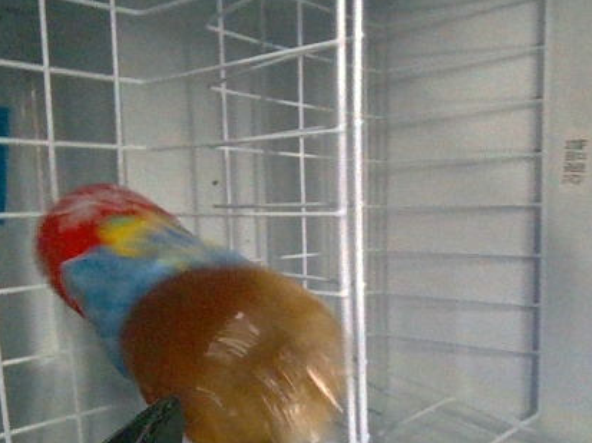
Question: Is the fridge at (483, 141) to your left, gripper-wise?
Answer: no

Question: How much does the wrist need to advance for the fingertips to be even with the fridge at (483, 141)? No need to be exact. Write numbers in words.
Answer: thirty-nine centimetres

